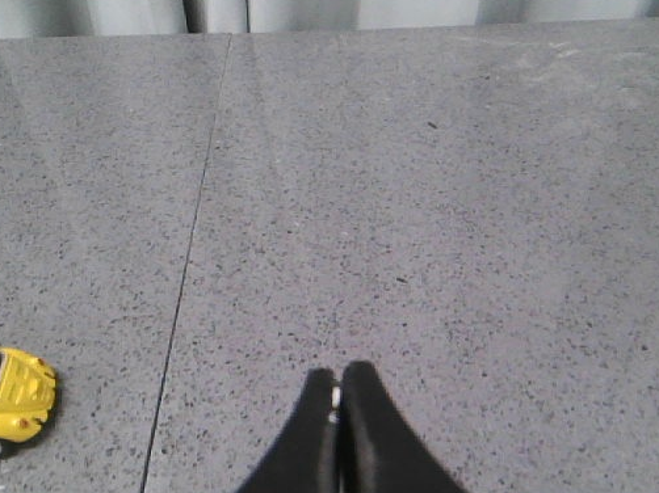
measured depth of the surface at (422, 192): 42.3 centimetres
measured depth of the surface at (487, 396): 30.1 centimetres
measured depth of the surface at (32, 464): 28.1 centimetres
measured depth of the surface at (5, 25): 62.6 centimetres
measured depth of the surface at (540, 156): 45.3 centimetres
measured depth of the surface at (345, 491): 9.5 centimetres
